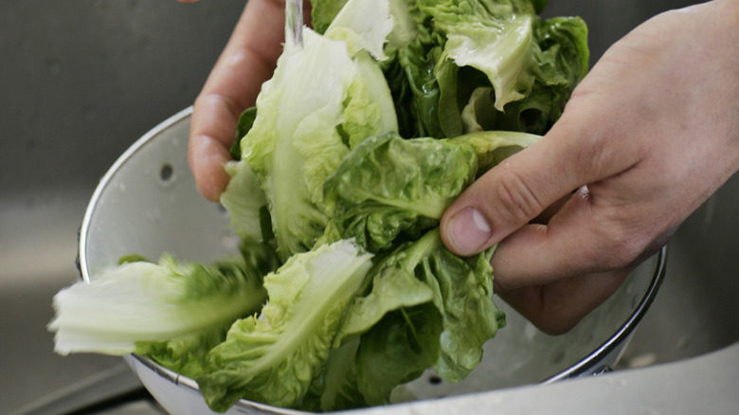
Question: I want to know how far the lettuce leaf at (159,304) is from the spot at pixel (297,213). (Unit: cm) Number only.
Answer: 6.8

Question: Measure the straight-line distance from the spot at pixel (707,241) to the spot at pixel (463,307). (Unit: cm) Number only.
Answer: 26.0

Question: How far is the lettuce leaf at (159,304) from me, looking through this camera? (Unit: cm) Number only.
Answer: 41.7

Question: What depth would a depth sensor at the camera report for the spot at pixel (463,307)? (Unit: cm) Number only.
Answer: 41.7

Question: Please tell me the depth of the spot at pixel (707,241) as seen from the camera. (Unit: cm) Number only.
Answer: 61.7

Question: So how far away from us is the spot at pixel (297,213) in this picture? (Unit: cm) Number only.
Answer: 43.4

